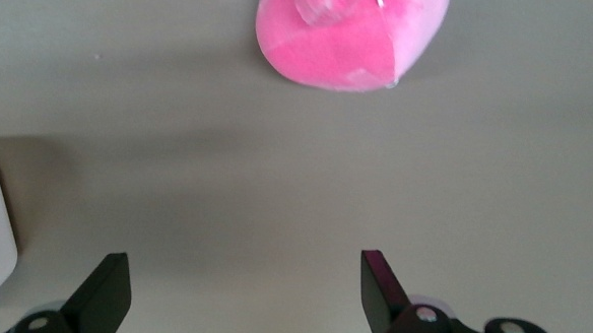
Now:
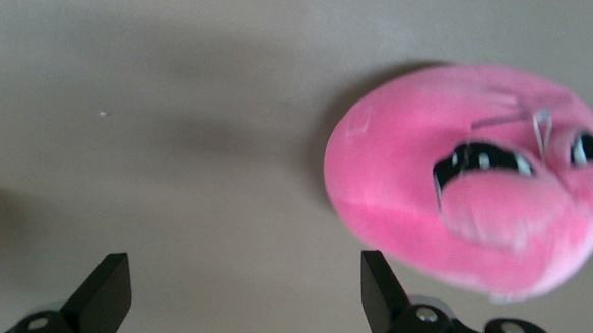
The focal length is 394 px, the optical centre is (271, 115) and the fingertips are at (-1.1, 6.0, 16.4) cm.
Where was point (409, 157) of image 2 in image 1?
out of view
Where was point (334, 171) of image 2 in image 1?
[258, 34]
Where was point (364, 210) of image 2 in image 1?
[280, 49]
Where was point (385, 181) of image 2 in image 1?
[282, 21]
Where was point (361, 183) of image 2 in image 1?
[272, 31]
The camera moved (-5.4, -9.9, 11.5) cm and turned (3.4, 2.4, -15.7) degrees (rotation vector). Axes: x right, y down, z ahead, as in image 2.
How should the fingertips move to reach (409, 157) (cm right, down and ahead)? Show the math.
Same point in image 1: out of view, so can't triangulate
Depth ≈ 22.3 cm
Right of the camera = (x − centre x) × depth ÷ focal length = (409 − 271) × 22.3 ÷ 394 = 7.8 cm
Down from the camera = (y − centre y) × depth ÷ focal length = (157 − 115) × 22.3 ÷ 394 = 2.4 cm
From the fingertips = (right, down, depth) − fingertips = (7.8, 2.4, 22.3) − (-1.1, 6.0, 16.4) = (8.9, -3.6, 5.9) cm
Between the fingers? no
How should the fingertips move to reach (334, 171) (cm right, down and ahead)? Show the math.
Same point in image 1: (258, 34)
Lens distortion: small
Corrected for the turn = (258, 34) rotated by (-3.4, -2.4, 15.7) degrees = (261, 55)
Shift in y = 55 − 171 = -116 px
Pixels from centre = 55 − 115 = -60 px
Depth = (focal length × move down − pixels from centre × move ahead) ÷ shift = (394 × (-9.9) − (-60) × 11.5) ÷ (-116) = (-3900.6 − (-690)) ÷ (-116) = -3210.6 ÷ (-116) = 27.7 cm
Right of the camera = (x − centre x) × depth ÷ focal length = (334 − 271) × 27.7 ÷ 394 = 4.4 cm
Down from the camera = (y − centre y) × depth ÷ focal length = (171 − 115) × 27.7 ÷ 394 = 3.9 cm
From the fingertips = (right, down, depth) − fingertips = (4.4, 3.9, 27.7) − (-1.1, 6.0, 16.4) = (5.5, -2.1, 11.3) cm
Between the fingers? no
